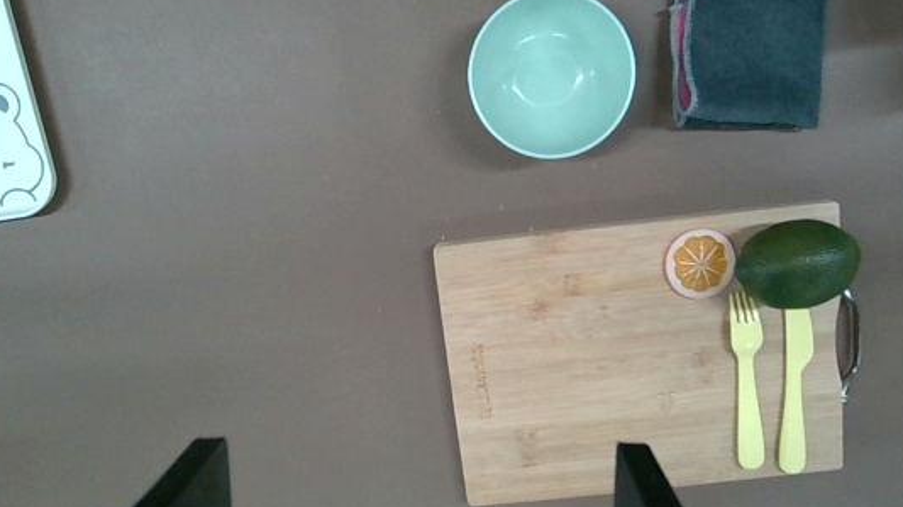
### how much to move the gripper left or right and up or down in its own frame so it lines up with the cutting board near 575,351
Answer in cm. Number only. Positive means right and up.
(+10.1, -9.5)

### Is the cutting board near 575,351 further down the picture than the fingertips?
No

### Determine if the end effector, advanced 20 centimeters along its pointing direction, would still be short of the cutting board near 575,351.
Yes

